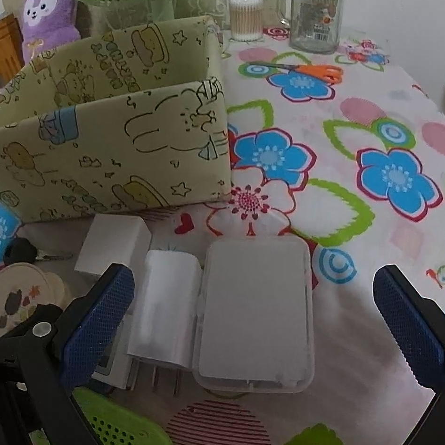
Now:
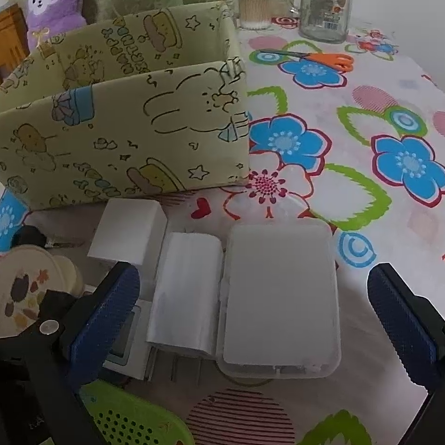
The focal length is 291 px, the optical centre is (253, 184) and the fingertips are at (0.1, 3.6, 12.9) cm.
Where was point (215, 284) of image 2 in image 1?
[192, 299]
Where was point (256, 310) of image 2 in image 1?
[231, 326]
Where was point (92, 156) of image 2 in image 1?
[78, 173]
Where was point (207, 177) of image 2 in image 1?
[190, 194]
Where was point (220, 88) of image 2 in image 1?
[197, 108]
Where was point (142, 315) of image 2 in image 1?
[124, 328]
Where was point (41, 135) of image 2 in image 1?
[29, 153]
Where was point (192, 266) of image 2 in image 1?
[169, 282]
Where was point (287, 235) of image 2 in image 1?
[264, 252]
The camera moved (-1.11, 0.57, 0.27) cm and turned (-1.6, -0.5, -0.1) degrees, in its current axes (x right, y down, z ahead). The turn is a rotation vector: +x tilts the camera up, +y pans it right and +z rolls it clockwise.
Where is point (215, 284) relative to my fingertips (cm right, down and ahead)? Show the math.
Same point in image 1: (192, 299)
Lens distortion: too large to triangulate
Depth: about 13.0 cm
Right of the camera: about -1.8 cm
Down from the camera: about 4.7 cm
From the fingertips = (right, down, depth) - fingertips = (-1.8, 4.7, 13.0) - (0.1, 3.6, 12.9) = (-1.9, 1.1, 0.1) cm
If I closed now, would that point be between the fingertips? maybe
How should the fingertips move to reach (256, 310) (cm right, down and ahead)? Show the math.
Same point in image 1: (231, 326)
Lens distortion: too large to triangulate
Depth: about 12.7 cm
Right of the camera: about 0.1 cm
Down from the camera: about 5.9 cm
From the fingertips = (right, down, depth) - fingertips = (0.1, 5.9, 12.7) - (0.1, 3.6, 12.9) = (0.0, 2.3, -0.2) cm
If I closed now, would that point be between the fingertips? no
